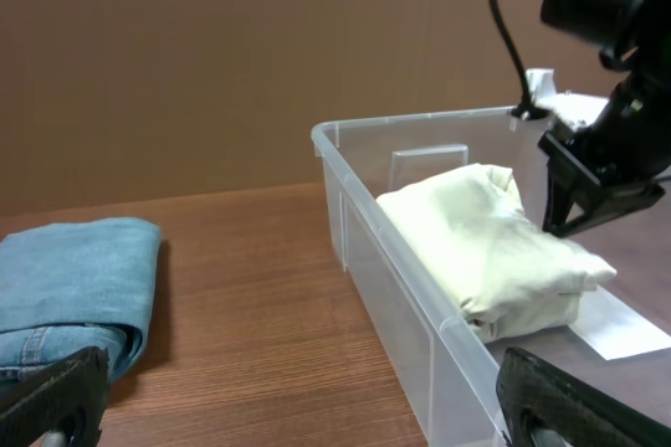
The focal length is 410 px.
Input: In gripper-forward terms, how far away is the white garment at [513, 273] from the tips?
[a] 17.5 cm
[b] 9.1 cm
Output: [a]
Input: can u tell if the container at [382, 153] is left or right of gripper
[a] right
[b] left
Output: [a]
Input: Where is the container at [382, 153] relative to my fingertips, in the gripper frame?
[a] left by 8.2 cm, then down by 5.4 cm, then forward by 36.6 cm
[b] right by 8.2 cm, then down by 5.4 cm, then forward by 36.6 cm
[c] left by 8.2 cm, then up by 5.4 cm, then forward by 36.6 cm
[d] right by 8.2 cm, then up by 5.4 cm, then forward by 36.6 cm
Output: [b]
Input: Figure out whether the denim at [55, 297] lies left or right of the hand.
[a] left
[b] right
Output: [a]
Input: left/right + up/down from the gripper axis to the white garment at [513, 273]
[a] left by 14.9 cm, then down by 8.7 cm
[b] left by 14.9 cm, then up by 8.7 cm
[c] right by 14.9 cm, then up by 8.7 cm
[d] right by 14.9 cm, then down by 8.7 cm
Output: [d]
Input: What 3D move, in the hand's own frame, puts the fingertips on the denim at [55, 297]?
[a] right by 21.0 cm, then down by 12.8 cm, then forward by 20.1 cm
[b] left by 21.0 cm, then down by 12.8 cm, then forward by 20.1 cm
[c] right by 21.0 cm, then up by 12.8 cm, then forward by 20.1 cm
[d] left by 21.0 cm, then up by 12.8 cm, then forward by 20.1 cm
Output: [b]
